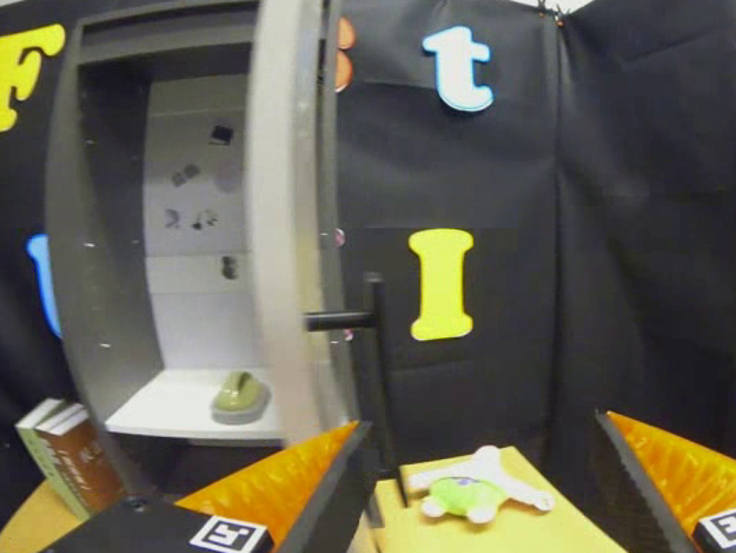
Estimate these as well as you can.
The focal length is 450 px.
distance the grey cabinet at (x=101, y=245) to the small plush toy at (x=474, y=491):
70.8 cm
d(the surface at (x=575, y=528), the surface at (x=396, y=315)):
64.0 cm
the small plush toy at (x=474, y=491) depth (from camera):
64.4 cm
